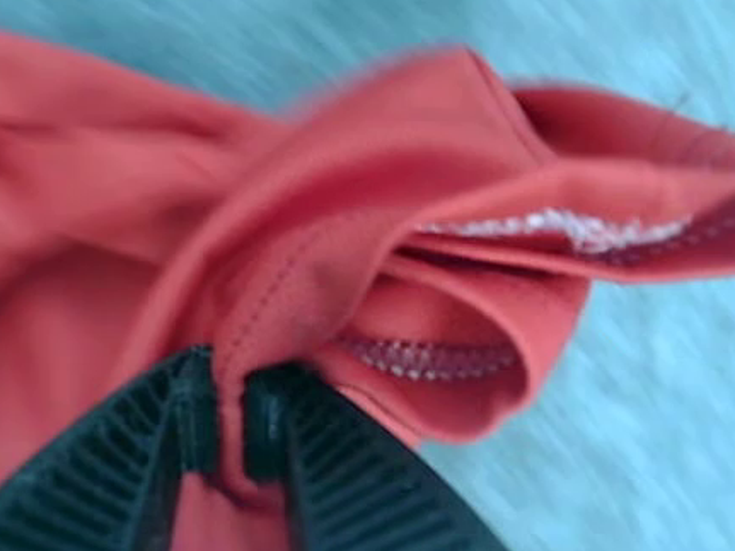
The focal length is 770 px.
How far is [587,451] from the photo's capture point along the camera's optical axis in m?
0.184

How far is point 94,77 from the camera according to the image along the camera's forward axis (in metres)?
0.150

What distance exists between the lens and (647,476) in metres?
0.184

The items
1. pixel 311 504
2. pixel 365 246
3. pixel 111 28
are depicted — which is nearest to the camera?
pixel 311 504

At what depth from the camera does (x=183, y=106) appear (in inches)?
6.02

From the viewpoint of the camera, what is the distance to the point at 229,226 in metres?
0.130

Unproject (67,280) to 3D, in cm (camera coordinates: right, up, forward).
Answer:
(-6.1, -0.1, 15.5)

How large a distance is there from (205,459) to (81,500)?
33 millimetres

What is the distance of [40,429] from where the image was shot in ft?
0.509

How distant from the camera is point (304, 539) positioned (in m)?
0.090

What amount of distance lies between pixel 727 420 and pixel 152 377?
0.442 feet

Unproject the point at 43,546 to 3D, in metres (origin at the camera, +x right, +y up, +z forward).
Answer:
(-0.036, -0.030, 0.085)

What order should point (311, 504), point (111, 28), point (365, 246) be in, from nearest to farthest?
point (311, 504)
point (365, 246)
point (111, 28)

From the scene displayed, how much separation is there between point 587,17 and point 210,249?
0.368ft

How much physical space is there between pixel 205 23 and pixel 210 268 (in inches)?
3.12

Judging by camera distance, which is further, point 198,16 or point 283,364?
point 198,16

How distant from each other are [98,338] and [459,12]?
0.113 m

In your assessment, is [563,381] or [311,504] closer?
[311,504]

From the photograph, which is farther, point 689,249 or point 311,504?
point 689,249

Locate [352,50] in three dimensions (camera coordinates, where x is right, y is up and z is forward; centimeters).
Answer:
(-0.4, 5.5, 18.4)

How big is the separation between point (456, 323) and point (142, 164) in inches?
2.70

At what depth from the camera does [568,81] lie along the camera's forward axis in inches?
7.26

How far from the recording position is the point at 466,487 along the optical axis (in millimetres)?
183
